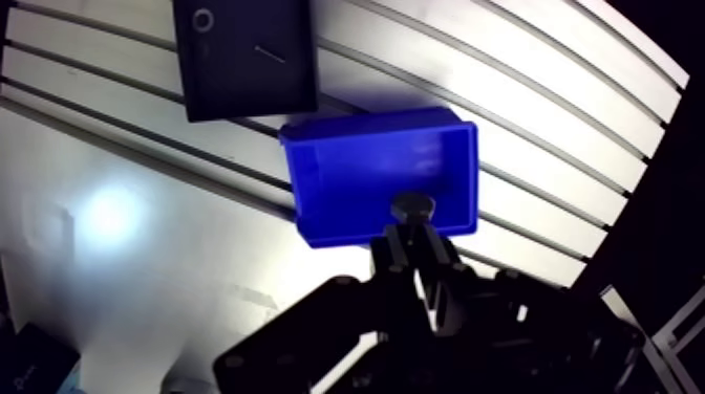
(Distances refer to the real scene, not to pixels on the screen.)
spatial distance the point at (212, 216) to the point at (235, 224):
27mm
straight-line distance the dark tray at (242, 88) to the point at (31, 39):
286mm
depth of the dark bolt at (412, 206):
166mm
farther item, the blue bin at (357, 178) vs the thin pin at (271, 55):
the blue bin
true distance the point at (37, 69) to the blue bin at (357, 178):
404mm
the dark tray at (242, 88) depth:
366mm
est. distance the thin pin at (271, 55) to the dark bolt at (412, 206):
245mm
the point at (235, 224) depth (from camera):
425mm
